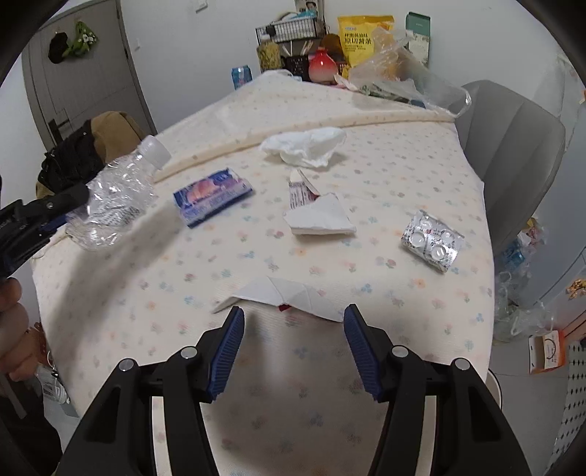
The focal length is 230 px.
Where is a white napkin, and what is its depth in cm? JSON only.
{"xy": [323, 220], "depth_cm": 15.1}
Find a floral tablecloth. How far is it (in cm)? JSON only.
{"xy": [366, 165], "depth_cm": 23.7}
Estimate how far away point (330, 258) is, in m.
0.161
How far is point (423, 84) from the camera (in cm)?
36.4
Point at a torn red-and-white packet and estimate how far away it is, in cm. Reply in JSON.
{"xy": [304, 191], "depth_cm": 19.7}
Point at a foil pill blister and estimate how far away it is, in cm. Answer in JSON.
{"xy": [432, 239], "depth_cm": 13.3}
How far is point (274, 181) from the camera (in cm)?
23.1
